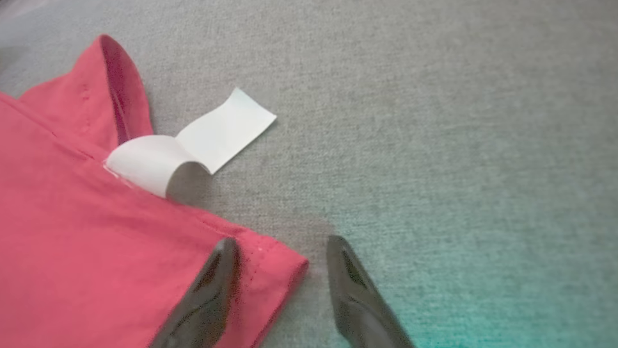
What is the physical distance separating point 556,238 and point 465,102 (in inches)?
2.06

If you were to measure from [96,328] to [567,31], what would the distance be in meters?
0.20

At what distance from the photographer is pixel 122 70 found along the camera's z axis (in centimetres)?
14.3

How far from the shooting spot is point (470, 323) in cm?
7.9

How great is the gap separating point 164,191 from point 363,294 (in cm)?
7.2

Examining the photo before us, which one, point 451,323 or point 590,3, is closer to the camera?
point 451,323

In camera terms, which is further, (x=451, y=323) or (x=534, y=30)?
(x=534, y=30)

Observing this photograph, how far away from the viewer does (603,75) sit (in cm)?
11.8

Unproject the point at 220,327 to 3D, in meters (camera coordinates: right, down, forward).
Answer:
(-0.023, 0.040, 0.077)

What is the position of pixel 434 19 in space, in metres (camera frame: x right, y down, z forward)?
(0.052, -0.064, 0.147)

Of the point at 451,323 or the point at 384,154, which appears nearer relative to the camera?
the point at 451,323

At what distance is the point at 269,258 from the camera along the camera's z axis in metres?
0.09

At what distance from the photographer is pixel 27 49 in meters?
0.21

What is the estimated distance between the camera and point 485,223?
9.3cm

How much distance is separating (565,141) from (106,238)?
0.510 feet

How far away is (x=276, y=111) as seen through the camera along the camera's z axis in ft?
0.42

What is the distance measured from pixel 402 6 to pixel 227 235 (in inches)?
5.07

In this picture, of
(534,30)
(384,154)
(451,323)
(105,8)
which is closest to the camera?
(451,323)

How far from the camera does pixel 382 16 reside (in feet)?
0.50

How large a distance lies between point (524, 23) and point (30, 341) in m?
0.21

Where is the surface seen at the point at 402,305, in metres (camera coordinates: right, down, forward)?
(0.025, 0.035, 0.083)

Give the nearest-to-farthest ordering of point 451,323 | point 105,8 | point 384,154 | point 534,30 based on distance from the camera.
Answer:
point 451,323 < point 384,154 < point 534,30 < point 105,8

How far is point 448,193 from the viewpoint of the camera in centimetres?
9.9
